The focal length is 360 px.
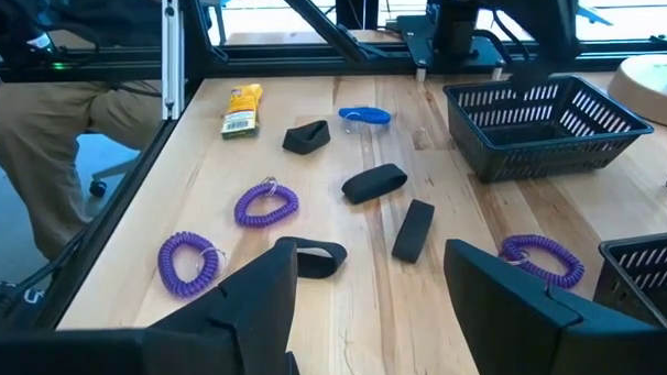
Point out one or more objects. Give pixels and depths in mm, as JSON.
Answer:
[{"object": "yellow packet", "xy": [241, 110], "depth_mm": 418}]

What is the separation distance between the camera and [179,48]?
0.45 m

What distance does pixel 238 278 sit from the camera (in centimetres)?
7.8

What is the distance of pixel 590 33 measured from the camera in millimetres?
554

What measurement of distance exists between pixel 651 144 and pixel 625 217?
138 mm

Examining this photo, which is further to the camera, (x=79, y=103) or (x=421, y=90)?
(x=79, y=103)

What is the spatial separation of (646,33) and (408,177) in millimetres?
528

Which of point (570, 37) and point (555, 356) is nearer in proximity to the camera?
point (555, 356)

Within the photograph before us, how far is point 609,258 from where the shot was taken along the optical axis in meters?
0.20

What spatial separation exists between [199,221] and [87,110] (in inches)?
35.76

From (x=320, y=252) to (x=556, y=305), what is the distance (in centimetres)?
20.2

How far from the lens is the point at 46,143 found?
99.5 centimetres

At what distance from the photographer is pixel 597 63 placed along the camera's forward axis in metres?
0.50

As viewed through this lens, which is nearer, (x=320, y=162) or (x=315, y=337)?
(x=315, y=337)

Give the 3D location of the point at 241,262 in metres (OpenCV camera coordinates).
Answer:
(-0.070, 0.057, 0.276)

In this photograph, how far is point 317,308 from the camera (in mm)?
245

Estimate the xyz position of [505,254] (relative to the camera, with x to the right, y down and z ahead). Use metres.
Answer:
(0.133, 0.052, 0.270)

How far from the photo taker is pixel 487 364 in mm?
81
